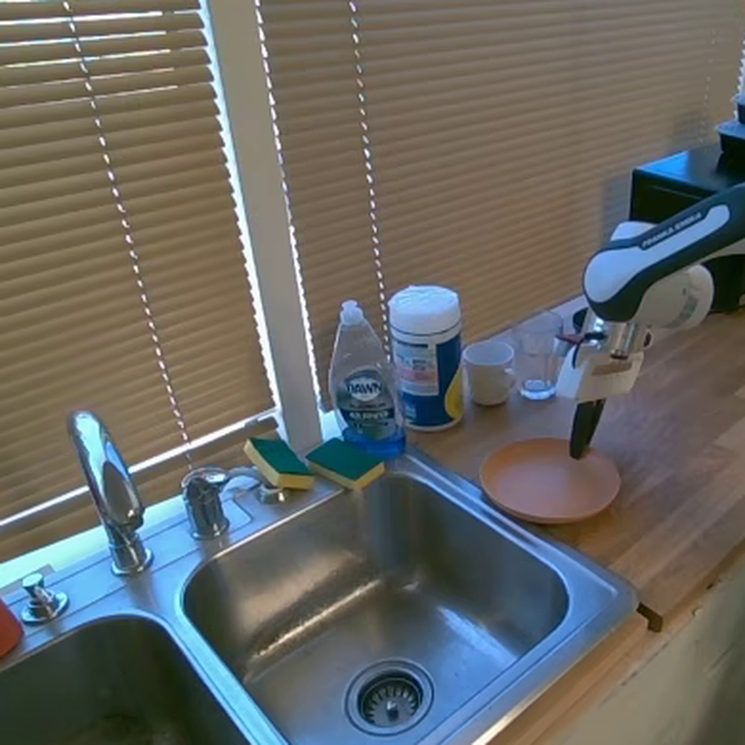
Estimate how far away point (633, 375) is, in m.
1.178
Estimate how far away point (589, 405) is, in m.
1.107
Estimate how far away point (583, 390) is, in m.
1.047
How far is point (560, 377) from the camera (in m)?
1.044
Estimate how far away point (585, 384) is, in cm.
104.7
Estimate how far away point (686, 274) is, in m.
0.969
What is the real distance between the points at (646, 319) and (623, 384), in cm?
21.0
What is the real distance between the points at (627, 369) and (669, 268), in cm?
29.6
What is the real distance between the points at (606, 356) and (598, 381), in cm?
3.7
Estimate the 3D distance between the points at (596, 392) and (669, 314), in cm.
17.2
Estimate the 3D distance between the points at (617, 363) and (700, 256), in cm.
29.1
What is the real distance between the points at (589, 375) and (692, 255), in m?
0.248
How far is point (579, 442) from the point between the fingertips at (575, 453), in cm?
2.5
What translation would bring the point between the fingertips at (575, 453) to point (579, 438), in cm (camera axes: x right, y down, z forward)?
0.4, -2.4, -1.9
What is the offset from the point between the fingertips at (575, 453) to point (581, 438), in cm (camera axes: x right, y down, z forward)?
0.6, -2.4, -2.1
